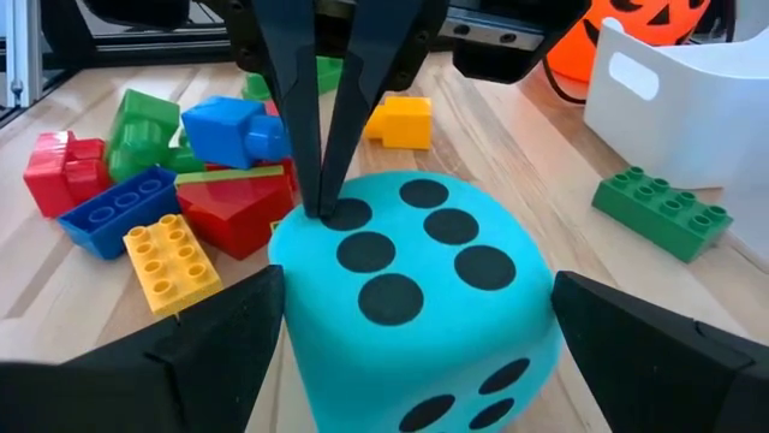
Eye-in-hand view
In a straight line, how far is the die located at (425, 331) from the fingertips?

Around 17 millimetres, I'd say.

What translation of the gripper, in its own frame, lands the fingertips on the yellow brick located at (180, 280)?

Shift 109 millimetres to the left, 39 millimetres down and 69 millimetres forward.

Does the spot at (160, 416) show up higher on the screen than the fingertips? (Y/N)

N.

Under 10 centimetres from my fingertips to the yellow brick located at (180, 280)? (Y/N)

N

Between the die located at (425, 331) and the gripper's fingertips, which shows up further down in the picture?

In the picture, the die located at (425, 331) appears further down.

